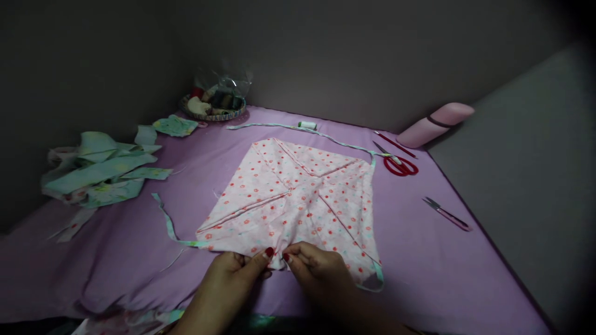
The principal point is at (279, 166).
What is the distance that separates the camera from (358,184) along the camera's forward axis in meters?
0.33

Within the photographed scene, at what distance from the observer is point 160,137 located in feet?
1.11

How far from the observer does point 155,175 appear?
0.876 feet

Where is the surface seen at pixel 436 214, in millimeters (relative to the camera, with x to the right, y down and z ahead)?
(347, 140, 321)

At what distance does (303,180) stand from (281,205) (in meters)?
0.08

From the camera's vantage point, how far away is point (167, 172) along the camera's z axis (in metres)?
0.28

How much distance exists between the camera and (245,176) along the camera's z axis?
297 mm

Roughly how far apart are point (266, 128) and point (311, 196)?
284 millimetres

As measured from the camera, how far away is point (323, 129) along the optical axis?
0.46 m

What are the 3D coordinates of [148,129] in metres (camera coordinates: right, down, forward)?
(-0.298, -0.117, 0.328)

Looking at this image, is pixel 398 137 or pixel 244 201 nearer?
pixel 244 201

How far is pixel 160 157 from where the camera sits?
0.30m

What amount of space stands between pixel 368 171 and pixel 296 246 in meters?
0.28

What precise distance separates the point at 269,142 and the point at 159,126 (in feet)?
0.85

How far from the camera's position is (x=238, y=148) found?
35.3cm

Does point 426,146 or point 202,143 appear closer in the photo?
point 202,143

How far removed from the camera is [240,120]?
1.422ft

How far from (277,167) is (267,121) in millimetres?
228

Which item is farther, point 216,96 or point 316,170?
point 216,96

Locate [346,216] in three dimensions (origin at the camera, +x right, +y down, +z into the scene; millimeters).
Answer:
(123, 121, 268)

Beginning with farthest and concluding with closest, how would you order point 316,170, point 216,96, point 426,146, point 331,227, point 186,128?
point 426,146 → point 216,96 → point 186,128 → point 316,170 → point 331,227

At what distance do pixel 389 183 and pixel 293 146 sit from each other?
0.27 m

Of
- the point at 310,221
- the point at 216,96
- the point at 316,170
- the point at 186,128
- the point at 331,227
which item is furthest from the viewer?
the point at 216,96
